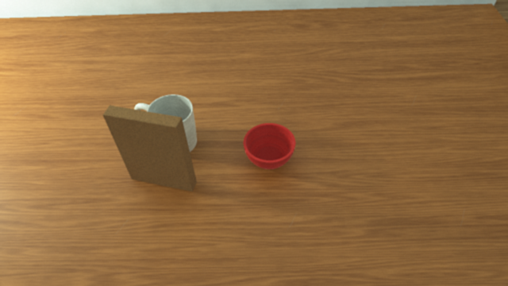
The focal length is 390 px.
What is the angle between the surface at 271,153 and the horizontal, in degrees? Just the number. 0
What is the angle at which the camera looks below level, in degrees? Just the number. 49
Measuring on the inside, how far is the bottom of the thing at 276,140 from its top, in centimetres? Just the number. 3.7
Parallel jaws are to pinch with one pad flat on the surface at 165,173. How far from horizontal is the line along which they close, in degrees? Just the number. 0
